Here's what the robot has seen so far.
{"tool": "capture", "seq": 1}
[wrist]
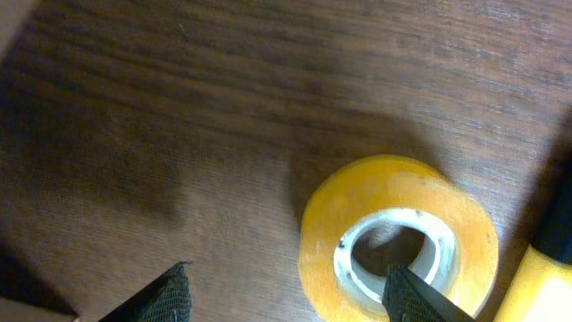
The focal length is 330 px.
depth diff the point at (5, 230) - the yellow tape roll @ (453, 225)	0.03 metres
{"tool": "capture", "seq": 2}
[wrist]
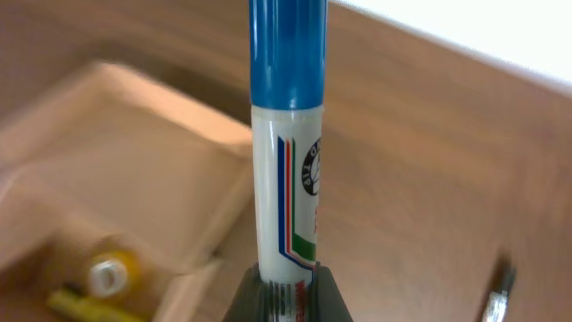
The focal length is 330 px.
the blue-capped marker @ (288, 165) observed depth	0.07 metres
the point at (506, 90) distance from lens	0.37 metres
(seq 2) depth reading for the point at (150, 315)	0.36 metres
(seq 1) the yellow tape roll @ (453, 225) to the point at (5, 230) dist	0.15 metres
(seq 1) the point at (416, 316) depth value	0.07 metres
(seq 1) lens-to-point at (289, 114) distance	0.10 metres
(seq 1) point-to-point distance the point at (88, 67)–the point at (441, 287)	0.13 metres
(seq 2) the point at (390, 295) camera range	0.35 metres
